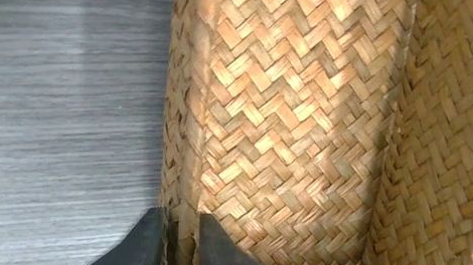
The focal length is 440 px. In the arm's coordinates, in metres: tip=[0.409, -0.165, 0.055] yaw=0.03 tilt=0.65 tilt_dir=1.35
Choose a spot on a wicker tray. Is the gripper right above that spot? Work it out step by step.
Wicker tray: at (365, 35)
Spot straight below the gripper: (176, 219)
Offset right in the image ≈ 0.084 m
Offset up in the image ≈ 0.064 m
Image right, in the arm's axes = (cos(yaw), sin(yaw)) = (cos(0.03), sin(0.03)) = (1.000, 0.030)
Image up, in the arm's axes = (-sin(yaw), cos(yaw)) = (-0.030, 1.000)
Move = offset right × image right + offset up × image up = 0.084 × (1.000, 0.030) + 0.064 × (-0.030, 1.000) = (0.082, 0.067) m
New position = tip + move = (0.409, -0.165) + (0.082, 0.067) = (0.491, -0.098) m
Length of the move = √(0.082² + 0.067²) = 0.106 m
Lined up (within 0.02 m)? 0.106 ≥ 0.02, so no
